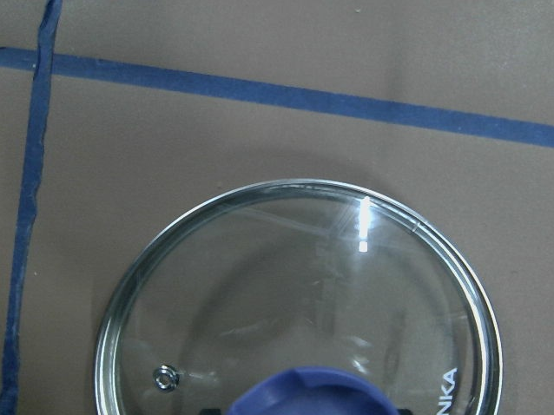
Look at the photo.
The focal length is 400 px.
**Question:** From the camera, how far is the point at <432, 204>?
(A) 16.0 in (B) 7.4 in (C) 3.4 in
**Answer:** (B)

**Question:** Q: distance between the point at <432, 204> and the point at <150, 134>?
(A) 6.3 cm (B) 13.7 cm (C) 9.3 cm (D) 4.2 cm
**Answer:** (B)

